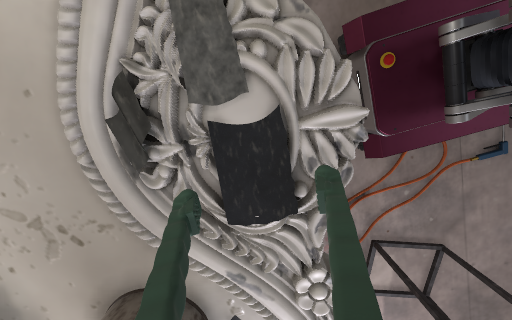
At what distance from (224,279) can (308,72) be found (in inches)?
12.52

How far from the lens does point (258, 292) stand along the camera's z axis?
0.310 metres

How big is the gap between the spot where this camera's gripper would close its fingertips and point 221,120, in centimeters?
11.2

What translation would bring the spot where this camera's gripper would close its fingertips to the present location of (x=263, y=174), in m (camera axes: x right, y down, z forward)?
(0.009, -0.007, 0.088)

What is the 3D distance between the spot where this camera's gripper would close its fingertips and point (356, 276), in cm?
11.1

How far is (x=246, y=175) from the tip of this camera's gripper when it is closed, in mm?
89

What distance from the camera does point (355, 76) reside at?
762 millimetres

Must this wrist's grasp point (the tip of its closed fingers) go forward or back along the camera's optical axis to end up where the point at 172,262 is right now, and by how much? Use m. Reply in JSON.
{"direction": "back", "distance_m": 0.081}

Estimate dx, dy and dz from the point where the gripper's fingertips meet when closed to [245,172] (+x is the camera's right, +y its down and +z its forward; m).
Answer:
(-0.014, -0.010, 0.087)

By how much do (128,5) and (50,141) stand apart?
20.8cm

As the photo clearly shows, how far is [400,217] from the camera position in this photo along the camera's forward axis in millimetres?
1091

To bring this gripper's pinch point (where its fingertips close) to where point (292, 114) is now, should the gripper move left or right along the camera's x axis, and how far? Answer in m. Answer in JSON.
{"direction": "right", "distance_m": 0.043}

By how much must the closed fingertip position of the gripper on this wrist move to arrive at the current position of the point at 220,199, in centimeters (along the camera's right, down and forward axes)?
(-5.0, 2.9, 10.7)

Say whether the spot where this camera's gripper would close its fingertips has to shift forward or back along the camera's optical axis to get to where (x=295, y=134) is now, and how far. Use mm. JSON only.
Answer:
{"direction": "forward", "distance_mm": 75}

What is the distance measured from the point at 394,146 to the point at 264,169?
763mm

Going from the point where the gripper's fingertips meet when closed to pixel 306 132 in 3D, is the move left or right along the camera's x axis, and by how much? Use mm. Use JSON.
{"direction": "right", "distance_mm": 63}

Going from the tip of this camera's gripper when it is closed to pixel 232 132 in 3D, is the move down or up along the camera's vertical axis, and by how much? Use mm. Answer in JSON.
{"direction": "up", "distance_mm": 59}

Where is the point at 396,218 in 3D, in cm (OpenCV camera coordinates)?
(75.9, 31.6, 109.3)

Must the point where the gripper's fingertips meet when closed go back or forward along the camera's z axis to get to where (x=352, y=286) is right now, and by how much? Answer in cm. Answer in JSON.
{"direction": "back", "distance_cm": 10.9}

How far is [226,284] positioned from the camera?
31.2 cm
